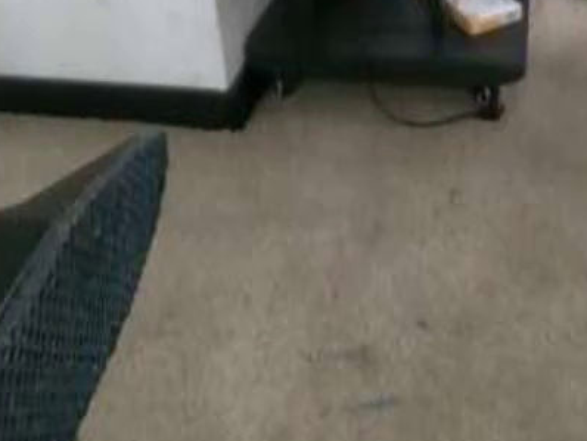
So is the surface at <232, 155> further from the camera than 0.6 m, would you say?

yes

From the camera, how far is the surface at <168, 8>, in m?

1.013 m

Is distance camera to the surface at <432, 244> smaller than 1.3 m?

yes

